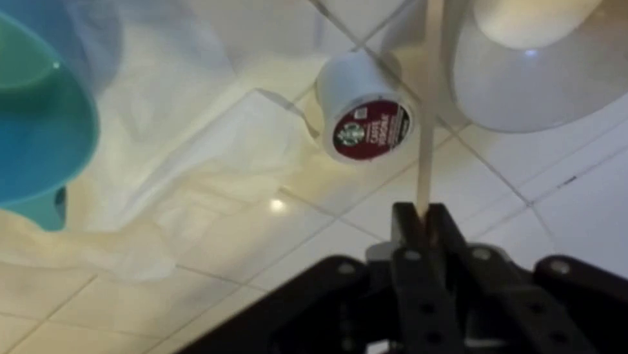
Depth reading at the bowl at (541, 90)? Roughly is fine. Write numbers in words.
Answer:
twelve inches
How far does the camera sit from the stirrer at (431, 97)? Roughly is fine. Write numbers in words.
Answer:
seven inches
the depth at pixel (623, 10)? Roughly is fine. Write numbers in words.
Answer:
ten inches
